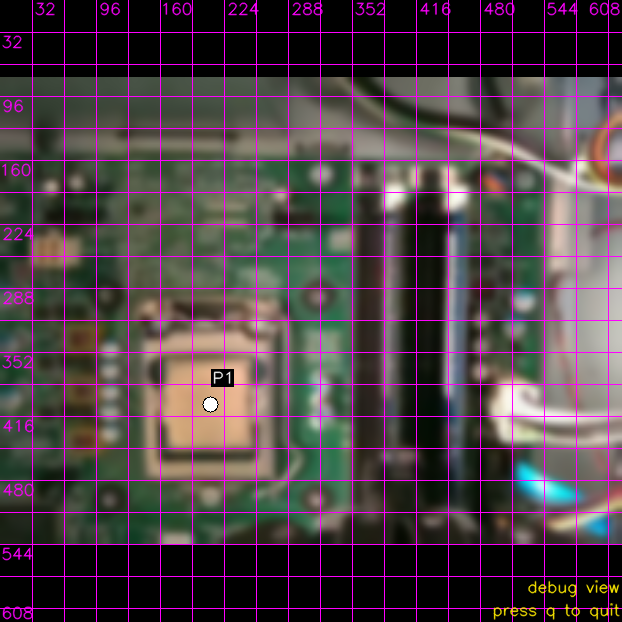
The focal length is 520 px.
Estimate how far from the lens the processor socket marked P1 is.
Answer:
Around 18.2 cm.
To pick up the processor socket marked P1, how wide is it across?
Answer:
Around 3.0 cm.
